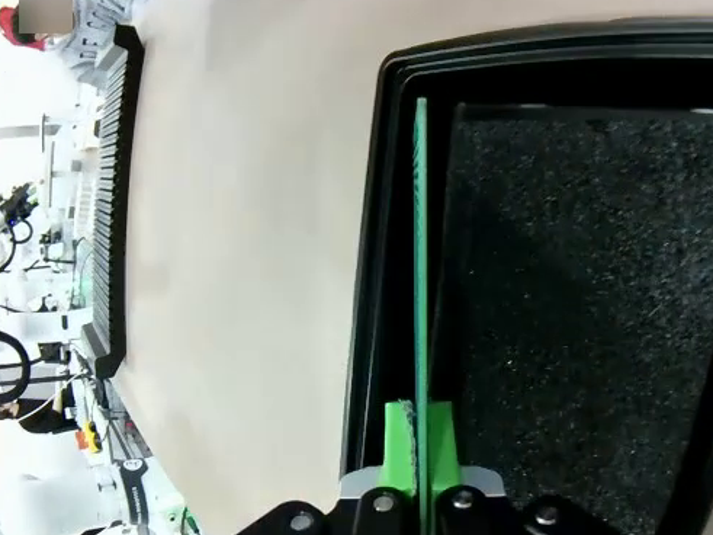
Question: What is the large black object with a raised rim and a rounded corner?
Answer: It is a black tray.

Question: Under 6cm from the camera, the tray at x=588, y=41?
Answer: no

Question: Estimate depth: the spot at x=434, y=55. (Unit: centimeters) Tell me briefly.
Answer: 15.6cm.

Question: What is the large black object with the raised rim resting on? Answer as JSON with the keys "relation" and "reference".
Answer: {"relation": "on", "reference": "beige table"}

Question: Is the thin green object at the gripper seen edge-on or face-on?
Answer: It is seen edge-on.

